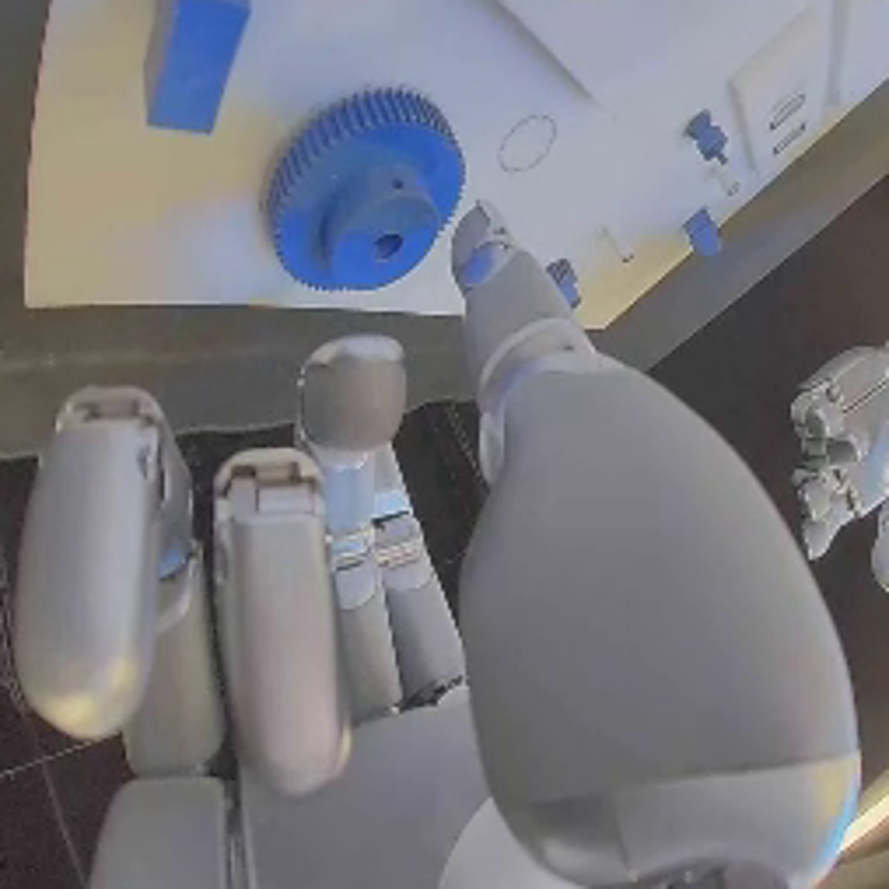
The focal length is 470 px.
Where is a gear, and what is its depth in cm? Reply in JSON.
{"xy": [365, 190], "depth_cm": 11.3}
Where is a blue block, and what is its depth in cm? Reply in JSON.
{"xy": [197, 26], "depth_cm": 5.3}
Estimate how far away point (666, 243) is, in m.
0.31
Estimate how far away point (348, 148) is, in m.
0.11
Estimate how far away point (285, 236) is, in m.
0.12
